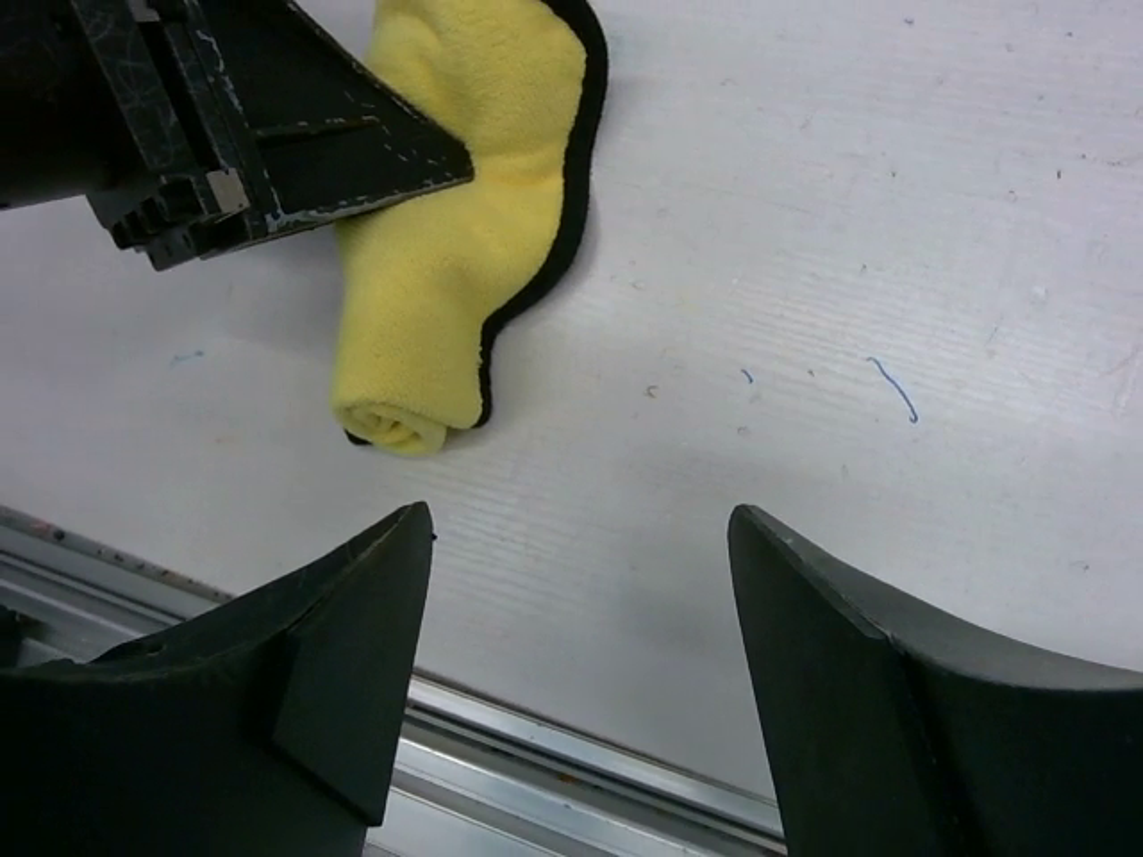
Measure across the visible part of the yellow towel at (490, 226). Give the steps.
True size ~ 6.5 cm
Endpoints: (380, 210), (581, 240)
Size in the image = sqrt((581 - 380)**2 + (240 - 210)**2) = 203 px
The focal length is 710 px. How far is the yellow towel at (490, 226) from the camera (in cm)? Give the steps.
Distance = focal length * true size / size in the image = 710 * 6.5 / 203 = 22.7 cm
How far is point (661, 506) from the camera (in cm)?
23.0
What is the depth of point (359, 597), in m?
0.102
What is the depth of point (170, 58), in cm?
15.8
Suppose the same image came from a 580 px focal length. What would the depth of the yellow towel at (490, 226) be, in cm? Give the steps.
Distance = focal length * true size / size in the image = 580 * 6.5 / 203 = 18.6 cm
